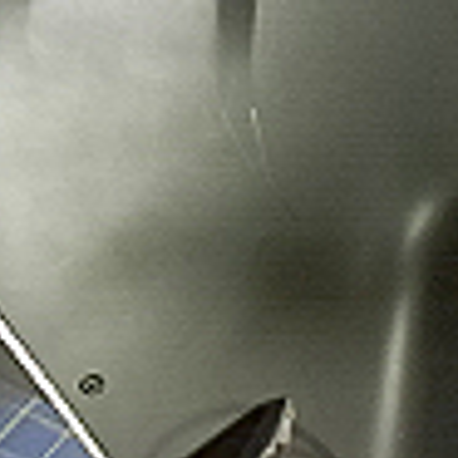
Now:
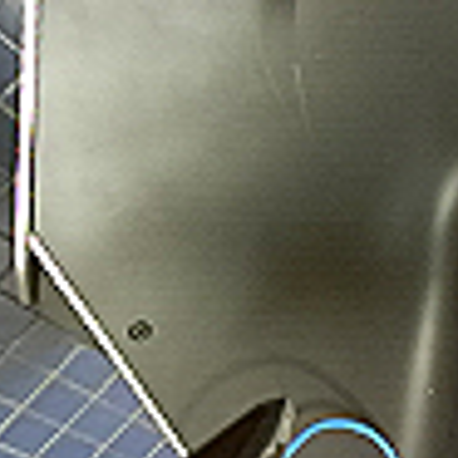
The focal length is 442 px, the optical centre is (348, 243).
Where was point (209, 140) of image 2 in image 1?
[163, 186]
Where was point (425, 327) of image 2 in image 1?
[392, 368]
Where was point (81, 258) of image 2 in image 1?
[28, 312]
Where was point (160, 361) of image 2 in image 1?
[113, 416]
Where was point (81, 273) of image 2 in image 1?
[27, 327]
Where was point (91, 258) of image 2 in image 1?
[38, 311]
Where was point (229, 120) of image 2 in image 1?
[184, 165]
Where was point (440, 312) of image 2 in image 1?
[407, 354]
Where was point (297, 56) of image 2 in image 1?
[255, 100]
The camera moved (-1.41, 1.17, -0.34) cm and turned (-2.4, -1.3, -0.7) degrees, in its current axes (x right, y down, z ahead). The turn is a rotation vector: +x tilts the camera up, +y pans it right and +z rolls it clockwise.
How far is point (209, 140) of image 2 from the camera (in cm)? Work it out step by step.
Match in image 1: (163, 186)
Lens distortion: small
Without the rotation = (163, 186) rotated by (2.4, 1.3, 0.7) degrees = (174, 165)
Parallax in x = 174 - 209 = -35 px
Pixels from centre = 174 - 348 = -174 px
Depth = (focal length * move right - pixels from centre * move ahead) / parallax = (442 * (-1.41) - (-174) * (-0.34)) / (-35) = (-623.22 - 59.16) / (-35) = -682.38 / (-35) = 19.5 cm
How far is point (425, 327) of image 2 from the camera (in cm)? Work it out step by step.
Match in image 1: (392, 368)
Lens distortion: small
Without the rotation = (392, 368) rotated by (2.4, 1.3, 0.7) degrees = (400, 349)
Parallax in x = 400 - 425 = -25 px
Pixels from centre = 400 - 348 = 52 px
Depth = (focal length * move right - pixels from centre * move ahead) / parallax = (442 * (-1.41) - 52 * (-0.34)) / (-25) = (-623.22 - (-17.68)) / (-25) = -605.54 / (-25) = 24.2 cm
